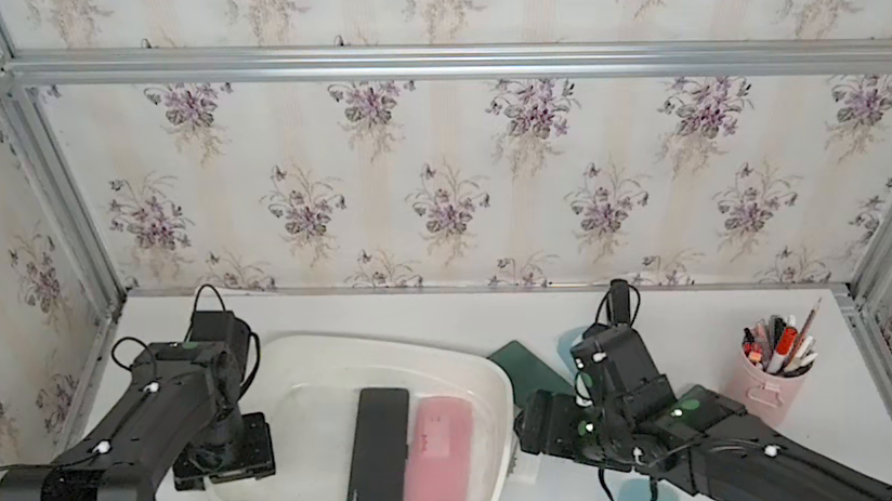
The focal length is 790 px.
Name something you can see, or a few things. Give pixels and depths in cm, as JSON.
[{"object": "pink pencil case", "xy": [438, 443], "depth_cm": 103.8}, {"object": "black pencil case", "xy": [379, 453], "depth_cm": 101.6}]
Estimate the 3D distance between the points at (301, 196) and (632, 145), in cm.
47.5
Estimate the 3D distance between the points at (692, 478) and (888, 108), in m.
0.71
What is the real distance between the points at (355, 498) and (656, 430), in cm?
44.4
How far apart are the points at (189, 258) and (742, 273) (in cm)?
86.7
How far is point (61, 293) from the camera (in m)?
1.14
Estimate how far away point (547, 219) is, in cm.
118.1
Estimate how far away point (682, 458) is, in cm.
63.2
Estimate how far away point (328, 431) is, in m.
1.07
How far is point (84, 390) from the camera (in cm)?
116.6
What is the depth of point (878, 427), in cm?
108.8
